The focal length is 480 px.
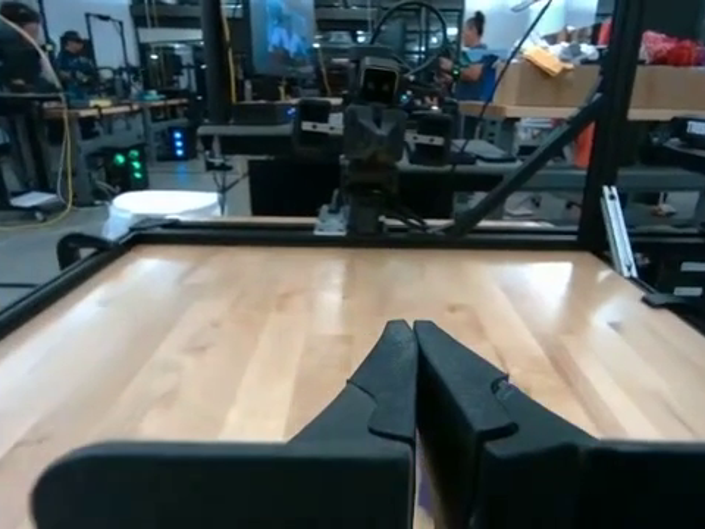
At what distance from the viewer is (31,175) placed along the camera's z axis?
375.3 centimetres

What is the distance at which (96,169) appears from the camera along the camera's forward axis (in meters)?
3.92

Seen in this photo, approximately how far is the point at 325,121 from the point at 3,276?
2851 mm

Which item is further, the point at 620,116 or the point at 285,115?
the point at 285,115

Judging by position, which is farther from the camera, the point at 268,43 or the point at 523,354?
the point at 268,43

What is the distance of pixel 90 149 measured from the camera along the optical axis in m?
3.78

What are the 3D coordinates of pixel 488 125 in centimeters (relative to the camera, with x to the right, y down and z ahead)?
(49.5, -50.5, 171.5)

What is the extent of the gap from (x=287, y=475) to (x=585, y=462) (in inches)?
0.94

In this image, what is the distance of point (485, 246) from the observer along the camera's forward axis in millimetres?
761

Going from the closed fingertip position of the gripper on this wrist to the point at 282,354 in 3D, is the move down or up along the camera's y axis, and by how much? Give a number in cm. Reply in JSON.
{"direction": "down", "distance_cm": 6.8}

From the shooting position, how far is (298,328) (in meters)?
0.52

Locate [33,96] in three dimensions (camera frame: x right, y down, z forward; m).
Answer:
(-2.310, -1.217, 3.506)

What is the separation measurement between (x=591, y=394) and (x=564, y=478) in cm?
41.4

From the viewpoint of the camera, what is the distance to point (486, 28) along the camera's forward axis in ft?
10.78

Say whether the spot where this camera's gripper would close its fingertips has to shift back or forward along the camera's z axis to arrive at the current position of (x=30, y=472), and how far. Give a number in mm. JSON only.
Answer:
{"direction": "forward", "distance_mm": 215}

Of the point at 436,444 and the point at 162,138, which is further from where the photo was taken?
the point at 162,138

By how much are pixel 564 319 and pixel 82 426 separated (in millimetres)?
478

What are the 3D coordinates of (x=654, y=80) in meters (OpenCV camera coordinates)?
(0.980, -0.598, 1.500)

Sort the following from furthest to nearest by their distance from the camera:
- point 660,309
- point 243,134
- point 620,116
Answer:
point 243,134 > point 620,116 > point 660,309

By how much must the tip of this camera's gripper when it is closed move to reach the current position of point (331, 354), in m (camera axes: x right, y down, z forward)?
(-0.034, 0.068, 0.354)

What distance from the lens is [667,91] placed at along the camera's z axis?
151.8 centimetres

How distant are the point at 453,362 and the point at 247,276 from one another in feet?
1.96

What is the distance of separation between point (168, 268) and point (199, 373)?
300mm

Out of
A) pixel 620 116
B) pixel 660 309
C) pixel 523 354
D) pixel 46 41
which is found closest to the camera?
pixel 523 354

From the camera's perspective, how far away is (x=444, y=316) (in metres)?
0.54

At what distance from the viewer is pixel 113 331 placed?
51.2 cm

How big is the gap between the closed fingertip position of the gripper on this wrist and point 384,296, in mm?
487
